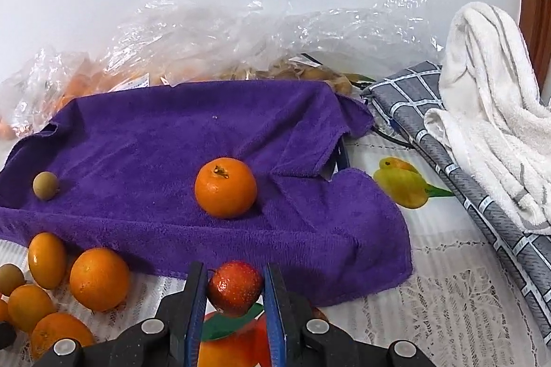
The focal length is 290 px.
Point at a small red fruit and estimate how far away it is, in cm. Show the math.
Pixel: (235, 286)
Opposite edges: (214, 272), (253, 303)
Apparent span = sqrt((253 - 214)^2 + (303 - 272)^2) = 50 px
Physical span ≈ 1.9 cm
Depth = focal length * physical span / apparent span = 290 * 1.9 / 50 = 11.0 cm
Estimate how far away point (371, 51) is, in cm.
26.7
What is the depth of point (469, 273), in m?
0.143
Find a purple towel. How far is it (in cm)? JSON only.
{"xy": [125, 155], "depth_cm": 27.4}
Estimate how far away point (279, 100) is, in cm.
28.2
